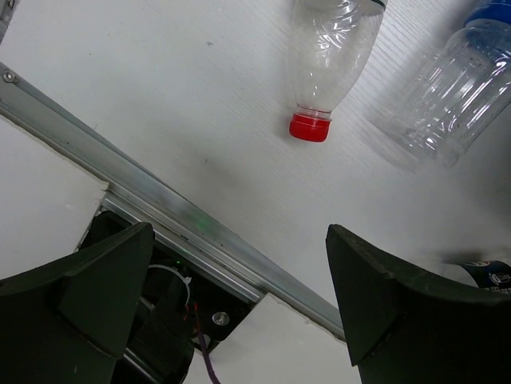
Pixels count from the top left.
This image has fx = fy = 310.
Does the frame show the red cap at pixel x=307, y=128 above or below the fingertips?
above
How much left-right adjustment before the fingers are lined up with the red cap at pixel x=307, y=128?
right: 5 cm
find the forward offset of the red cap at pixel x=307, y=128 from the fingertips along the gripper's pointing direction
approx. 11 cm
